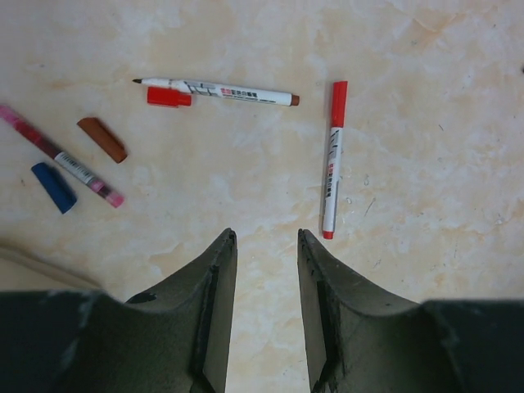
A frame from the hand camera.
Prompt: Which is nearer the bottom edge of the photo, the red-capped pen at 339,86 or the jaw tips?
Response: the jaw tips

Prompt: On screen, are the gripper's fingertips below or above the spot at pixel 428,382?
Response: above

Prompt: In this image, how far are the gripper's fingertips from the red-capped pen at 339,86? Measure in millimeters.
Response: 181

